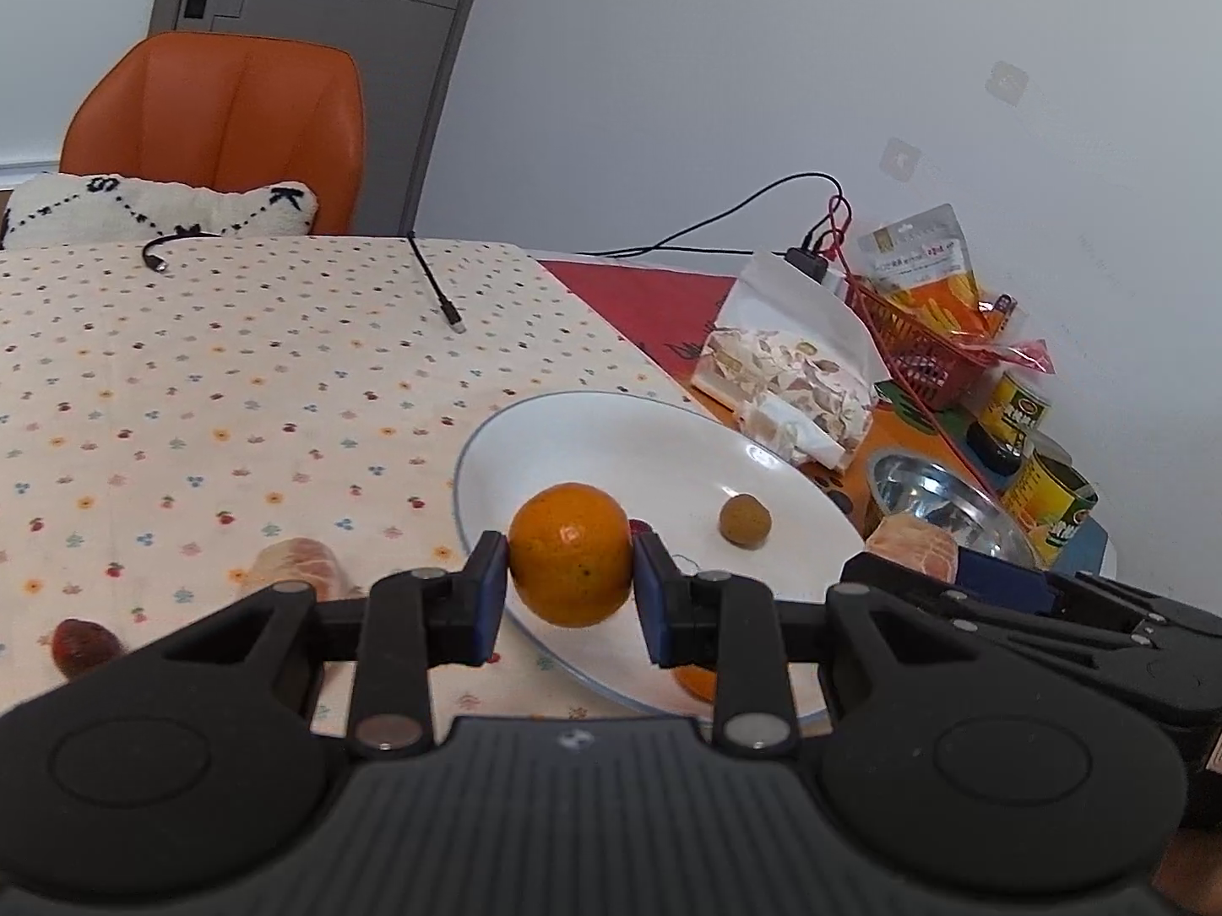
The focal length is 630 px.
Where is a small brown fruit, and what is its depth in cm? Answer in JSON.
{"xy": [745, 520], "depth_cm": 31.0}
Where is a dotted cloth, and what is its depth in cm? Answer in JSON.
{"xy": [159, 383], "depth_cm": 28.8}
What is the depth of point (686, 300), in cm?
68.4
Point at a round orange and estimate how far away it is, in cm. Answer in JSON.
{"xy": [570, 552], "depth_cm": 14.5}
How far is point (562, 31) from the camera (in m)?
1.274
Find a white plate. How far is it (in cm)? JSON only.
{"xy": [598, 438], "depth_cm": 33.3}
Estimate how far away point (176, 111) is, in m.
0.713
